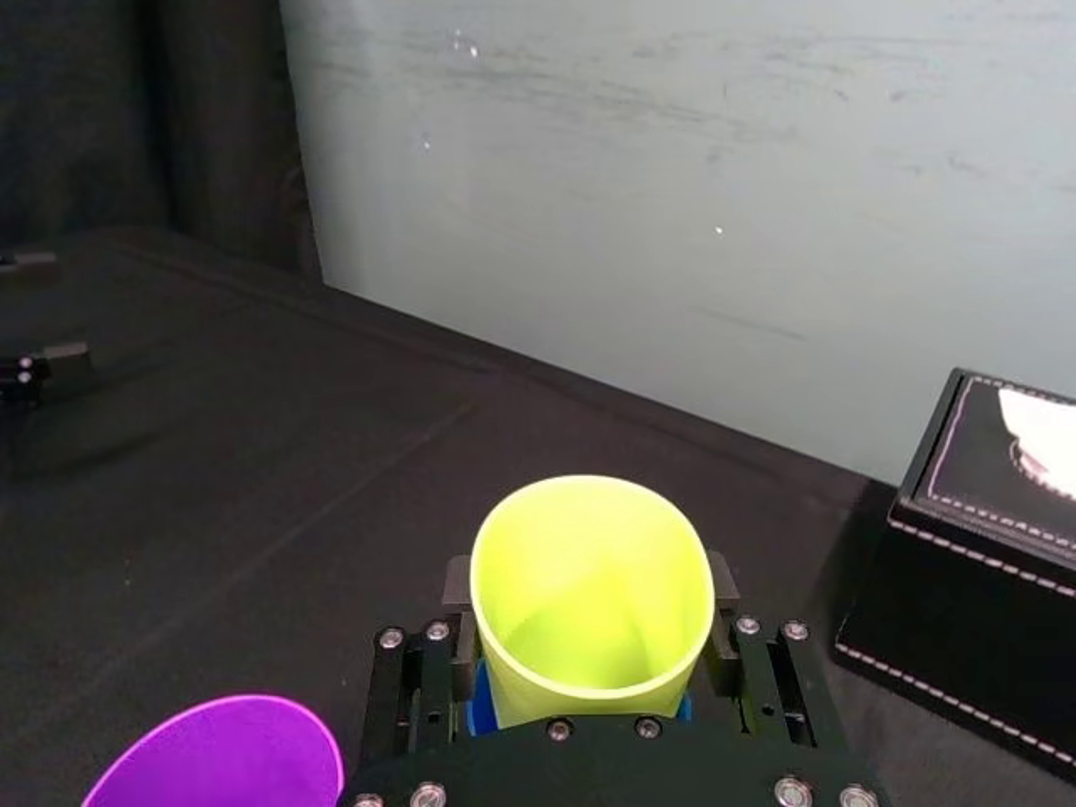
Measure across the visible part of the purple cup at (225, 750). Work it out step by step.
Actual size ≈ 5.5 cm
Opposite edges: (126, 750), (338, 750)
Size in the image = 338 - 126 = 212 px
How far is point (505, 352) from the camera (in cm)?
52.5
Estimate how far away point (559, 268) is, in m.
0.797
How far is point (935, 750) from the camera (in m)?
0.261
